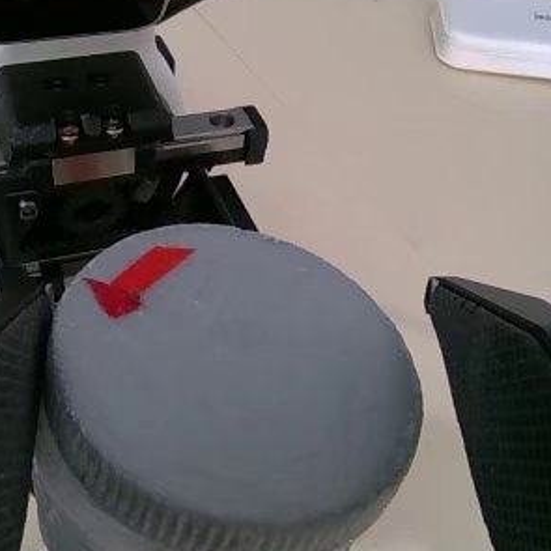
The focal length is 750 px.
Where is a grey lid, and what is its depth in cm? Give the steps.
Pixel: (238, 417)
Edge pixels: (52, 353), (416, 444)
Span in pixels = √((416 - 52)² + (444 - 353)²) = 375 px
True span ≈ 4.2 cm
Distance from the camera = focal length · true span / span in pixels = 750 · 4.2 / 375 = 8.4 cm
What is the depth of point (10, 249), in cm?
15.3
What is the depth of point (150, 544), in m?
0.080
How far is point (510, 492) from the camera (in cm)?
8.4
